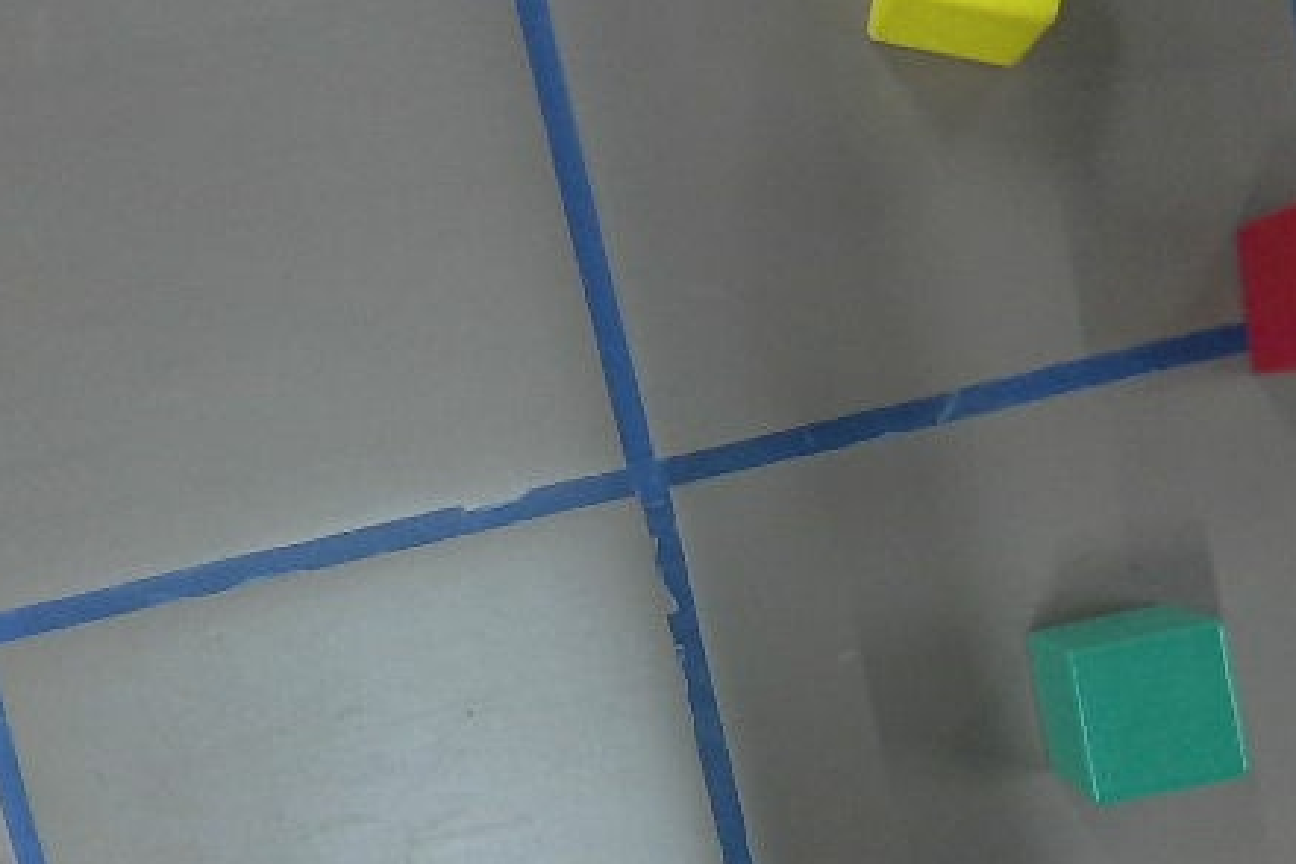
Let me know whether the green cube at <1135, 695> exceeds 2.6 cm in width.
Yes.
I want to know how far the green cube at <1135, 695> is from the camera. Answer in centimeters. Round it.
The green cube at <1135, 695> lies at roughly 41 cm from the camera.
